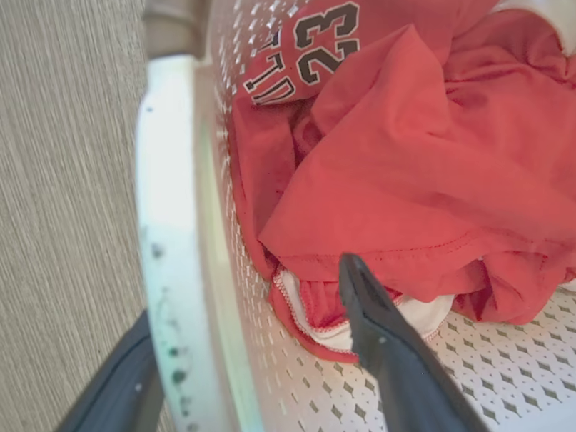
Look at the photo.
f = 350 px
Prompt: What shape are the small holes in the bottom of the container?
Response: Diamond-shaped

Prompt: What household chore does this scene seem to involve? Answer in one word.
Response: Laundry

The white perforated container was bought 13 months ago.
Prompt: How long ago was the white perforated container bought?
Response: 13 months ago

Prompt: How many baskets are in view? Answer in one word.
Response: One

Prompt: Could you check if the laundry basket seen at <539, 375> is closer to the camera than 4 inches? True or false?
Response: False

